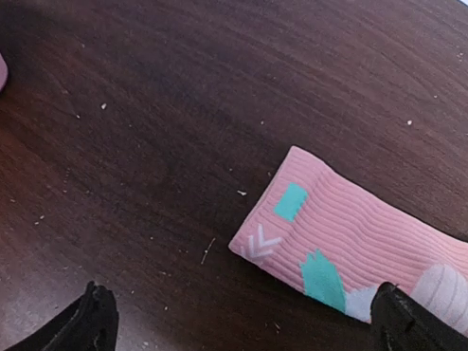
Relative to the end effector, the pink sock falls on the right.
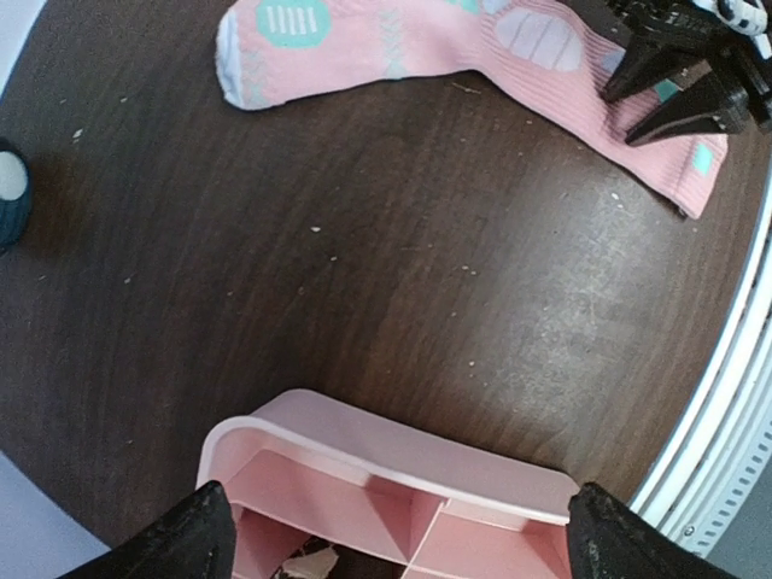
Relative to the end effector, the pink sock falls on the left.
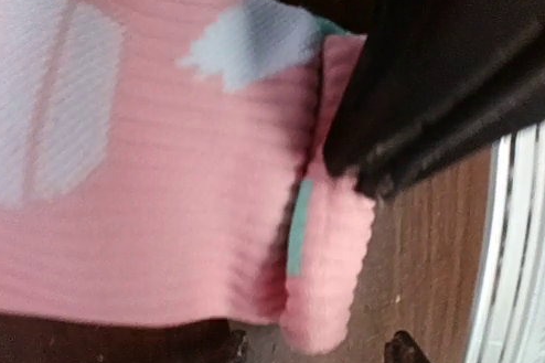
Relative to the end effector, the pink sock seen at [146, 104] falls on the left.
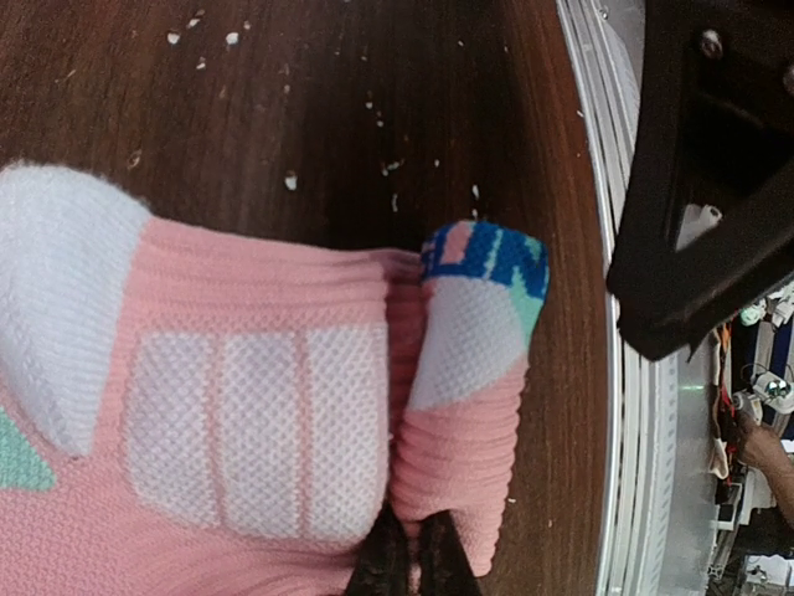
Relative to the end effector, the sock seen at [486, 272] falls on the right.
